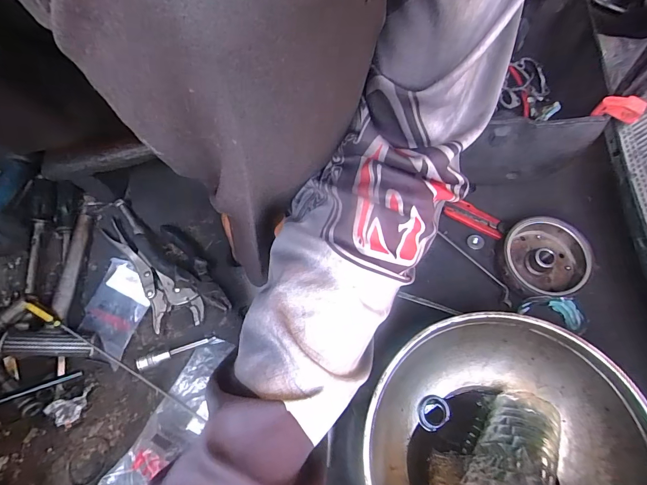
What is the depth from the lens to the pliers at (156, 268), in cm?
51.9
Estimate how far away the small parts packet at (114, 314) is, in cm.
50.5
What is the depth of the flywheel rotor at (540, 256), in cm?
48.2
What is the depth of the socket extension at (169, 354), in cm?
46.3
